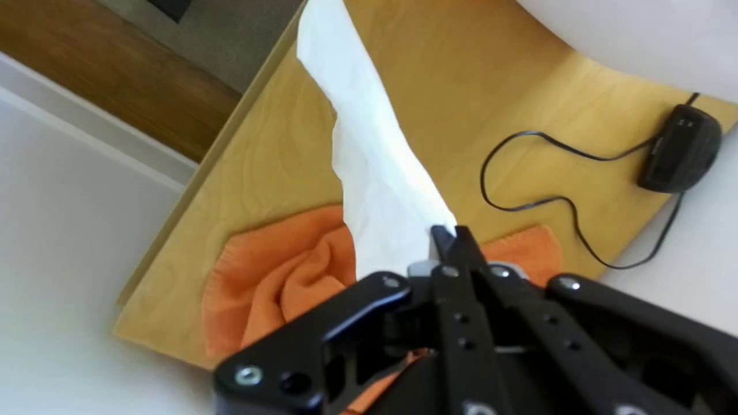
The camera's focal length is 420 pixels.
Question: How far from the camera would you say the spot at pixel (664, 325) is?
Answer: ~4.0 inches

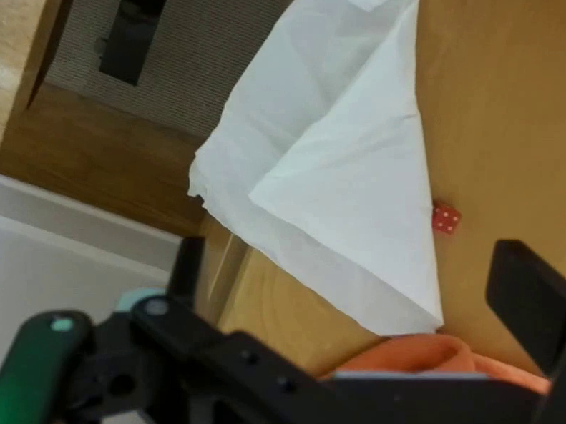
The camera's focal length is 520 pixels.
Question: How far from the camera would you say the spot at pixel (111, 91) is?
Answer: ~40.3 inches

